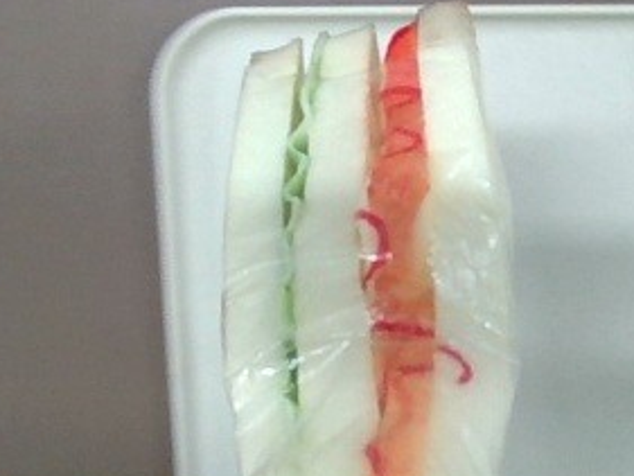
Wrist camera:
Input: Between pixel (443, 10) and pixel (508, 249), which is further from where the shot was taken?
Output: pixel (443, 10)
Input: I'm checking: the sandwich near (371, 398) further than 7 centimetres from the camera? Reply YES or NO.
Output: YES
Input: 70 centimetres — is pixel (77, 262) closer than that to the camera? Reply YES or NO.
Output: YES
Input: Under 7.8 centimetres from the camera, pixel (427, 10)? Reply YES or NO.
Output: NO
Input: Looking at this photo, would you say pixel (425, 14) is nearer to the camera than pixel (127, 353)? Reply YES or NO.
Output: YES
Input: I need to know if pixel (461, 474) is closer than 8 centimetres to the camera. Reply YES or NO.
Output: NO
